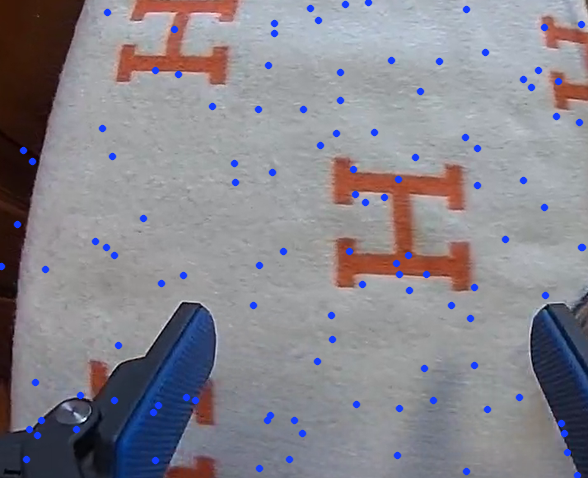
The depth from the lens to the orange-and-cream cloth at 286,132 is 17.8 cm.
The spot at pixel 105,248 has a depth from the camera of 17.5 cm.
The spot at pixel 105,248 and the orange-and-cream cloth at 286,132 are 7.8 cm apart.
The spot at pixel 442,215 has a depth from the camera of 17.0 cm.
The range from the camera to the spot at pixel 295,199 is 17.4 cm.
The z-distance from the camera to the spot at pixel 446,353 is 16.2 cm.
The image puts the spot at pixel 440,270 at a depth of 16.7 cm.
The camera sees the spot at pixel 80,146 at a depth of 18.2 cm.
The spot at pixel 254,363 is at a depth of 16.5 cm.
